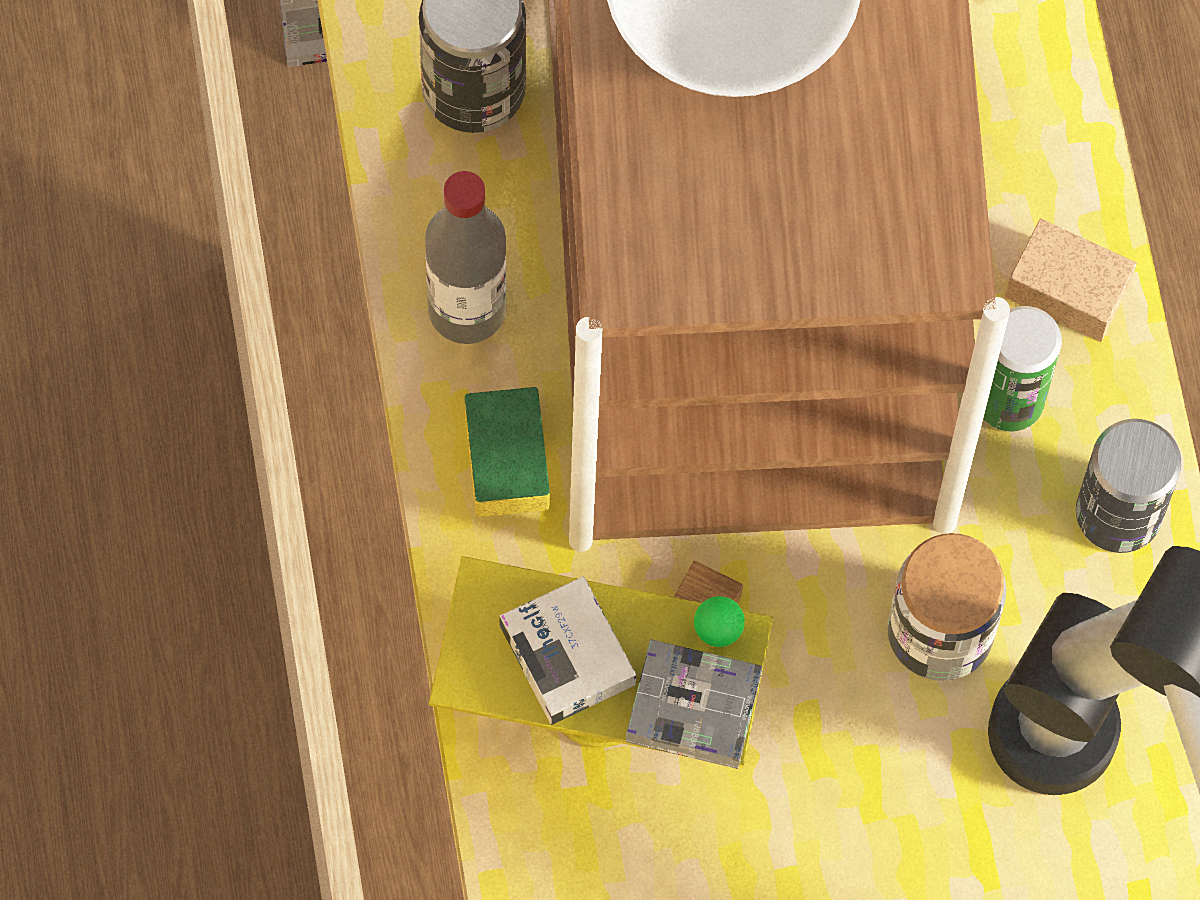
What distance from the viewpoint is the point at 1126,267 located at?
3.880 meters

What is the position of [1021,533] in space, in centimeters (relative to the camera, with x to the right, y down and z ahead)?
(31.8, 6.3, 384.9)

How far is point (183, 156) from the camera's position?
16.118 ft

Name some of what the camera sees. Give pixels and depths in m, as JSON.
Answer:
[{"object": "bottle", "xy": [466, 263], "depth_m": 3.753}]

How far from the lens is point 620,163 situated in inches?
136.66

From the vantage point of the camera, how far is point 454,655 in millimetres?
3713

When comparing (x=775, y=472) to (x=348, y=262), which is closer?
(x=775, y=472)

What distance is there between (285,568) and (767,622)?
51.3 centimetres

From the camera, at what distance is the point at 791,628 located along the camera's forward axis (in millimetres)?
3821

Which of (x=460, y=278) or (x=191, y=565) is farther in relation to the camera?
(x=191, y=565)

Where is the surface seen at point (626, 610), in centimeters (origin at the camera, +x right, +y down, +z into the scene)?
(1.9, 11.7, 372.7)

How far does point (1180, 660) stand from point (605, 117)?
0.537 meters

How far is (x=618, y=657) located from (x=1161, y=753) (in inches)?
16.72

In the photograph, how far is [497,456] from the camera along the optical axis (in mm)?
3820

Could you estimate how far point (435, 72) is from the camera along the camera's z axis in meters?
3.869

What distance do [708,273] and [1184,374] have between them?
1.489m

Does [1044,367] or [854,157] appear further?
[1044,367]

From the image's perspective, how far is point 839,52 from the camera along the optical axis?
3.502 m
